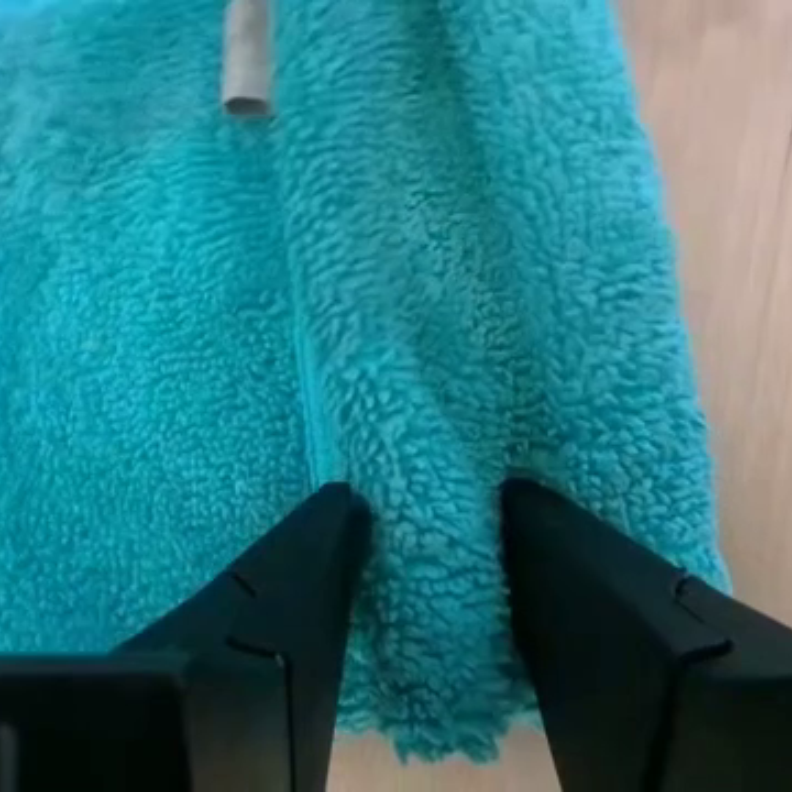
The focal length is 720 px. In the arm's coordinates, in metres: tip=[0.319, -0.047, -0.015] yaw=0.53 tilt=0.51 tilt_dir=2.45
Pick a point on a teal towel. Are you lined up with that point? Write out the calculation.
Teal towel: pixel (425, 467)
Going straight down, the gripper lands at: (426, 528)
Offset right in the image: about 0.002 m
Offset up in the image: about 0.009 m
Image right, in the arm's axes = (cos(yaw), sin(yaw)) = (cos(0.53), sin(0.53)) = (0.863, 0.506)
Image up, in the arm's axes = (-sin(yaw), cos(yaw)) = (-0.506, 0.863)
Move = offset right * image right + offset up * image up = 0.002 * (0.863, 0.506) + 0.009 * (-0.506, 0.863) = (-0.003, 0.009) m
Goal = tip + move = (0.319, -0.047) + (-0.003, 0.009) = (0.316, -0.038) m
Distance to move = sqrt((-0.003)^2 + 0.009^2) = 0.009 m
Lined up (within 0.02 m)? 0.009 < 0.02, so yes
